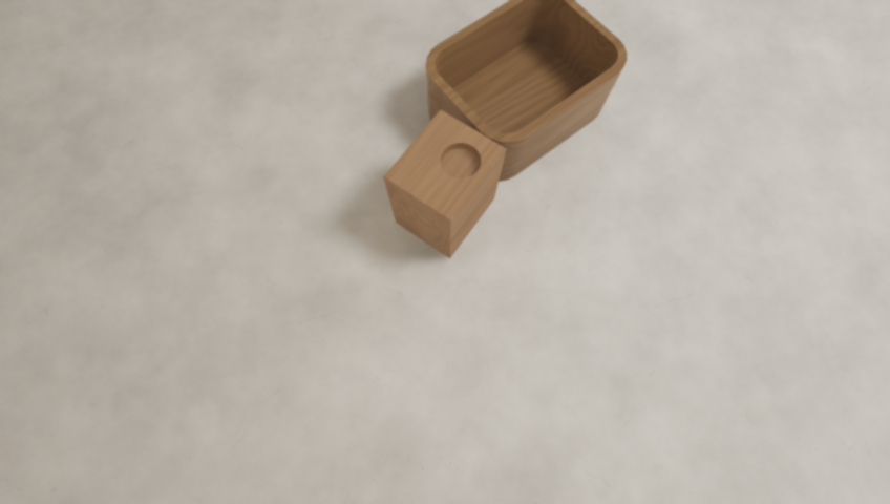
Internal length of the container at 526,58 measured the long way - 0.122 metres
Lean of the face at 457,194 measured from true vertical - 90 degrees
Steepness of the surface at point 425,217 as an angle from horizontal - 90 degrees
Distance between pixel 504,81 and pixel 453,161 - 0.138 metres
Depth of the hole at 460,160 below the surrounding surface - 0.007 metres
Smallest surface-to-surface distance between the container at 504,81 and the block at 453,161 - 0.010 metres
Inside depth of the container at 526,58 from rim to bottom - 0.050 metres
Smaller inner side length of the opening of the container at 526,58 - 0.089 metres
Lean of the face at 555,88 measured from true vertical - 90 degrees
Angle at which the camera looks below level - 71 degrees
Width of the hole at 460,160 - 0.026 metres
